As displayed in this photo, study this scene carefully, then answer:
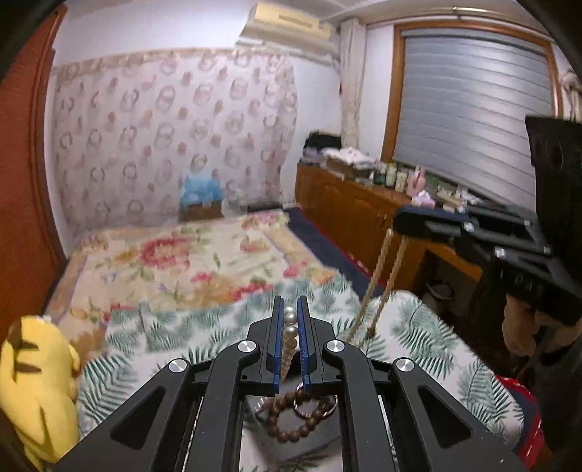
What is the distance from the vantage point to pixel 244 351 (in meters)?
0.075

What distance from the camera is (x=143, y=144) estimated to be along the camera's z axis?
1401 mm

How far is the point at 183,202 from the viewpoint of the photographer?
175.8 centimetres

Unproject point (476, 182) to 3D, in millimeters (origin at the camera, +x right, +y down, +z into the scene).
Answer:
(1332, -464, 1144)

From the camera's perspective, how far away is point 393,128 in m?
1.627

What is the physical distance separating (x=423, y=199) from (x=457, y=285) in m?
0.718

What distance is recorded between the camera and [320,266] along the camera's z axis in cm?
103.9

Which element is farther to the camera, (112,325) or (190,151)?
(190,151)

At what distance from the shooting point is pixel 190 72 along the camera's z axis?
128.2cm

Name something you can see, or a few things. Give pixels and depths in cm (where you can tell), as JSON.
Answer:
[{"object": "yellow plush toy", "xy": [33, 381]}, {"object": "wooden cabinet", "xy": [357, 207], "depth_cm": 164.2}, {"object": "leaf-print cover", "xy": [418, 327], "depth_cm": 37.9}, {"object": "brown bead bracelet", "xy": [291, 418]}, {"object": "white pearl strand", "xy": [290, 332]}]

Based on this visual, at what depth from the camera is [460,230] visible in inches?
4.16

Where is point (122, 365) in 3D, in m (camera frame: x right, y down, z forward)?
(-0.259, 0.182, 0.235)

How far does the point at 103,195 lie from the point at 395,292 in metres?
2.135

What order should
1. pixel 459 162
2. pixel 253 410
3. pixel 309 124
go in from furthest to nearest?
pixel 309 124 → pixel 459 162 → pixel 253 410

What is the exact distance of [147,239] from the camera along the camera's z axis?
1.048 m

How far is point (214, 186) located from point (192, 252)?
1.039m

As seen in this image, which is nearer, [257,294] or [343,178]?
[257,294]
